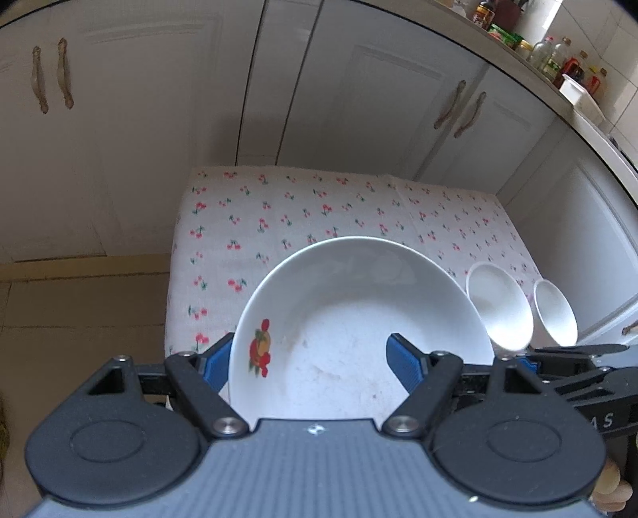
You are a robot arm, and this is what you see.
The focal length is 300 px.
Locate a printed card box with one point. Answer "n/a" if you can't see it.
n/a
Let me know the depth of the spot at <222, 324>. Reply in plain English.
Around 25 cm.
Give the pixel coordinates of a white plate. Answer "n/a" if you can't see it.
<358, 319>
